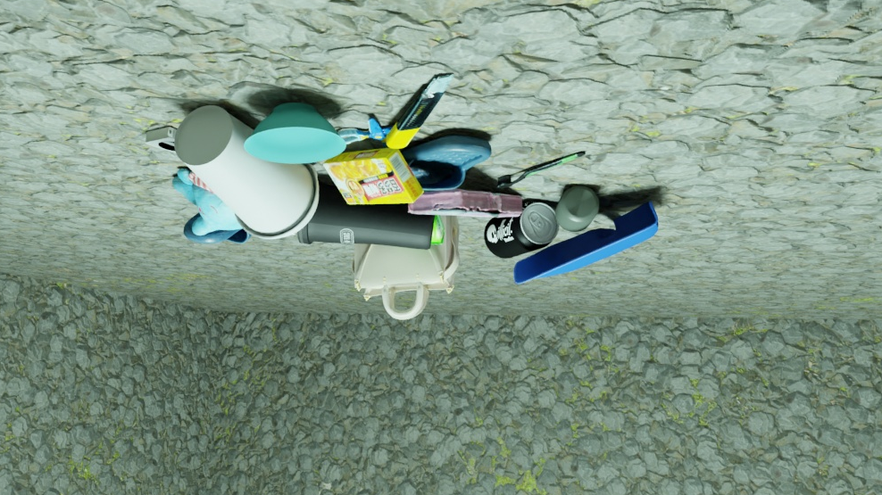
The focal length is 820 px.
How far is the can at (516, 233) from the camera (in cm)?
140.9
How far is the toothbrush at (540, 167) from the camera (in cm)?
116.2
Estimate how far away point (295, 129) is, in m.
0.96
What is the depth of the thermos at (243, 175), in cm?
108.7
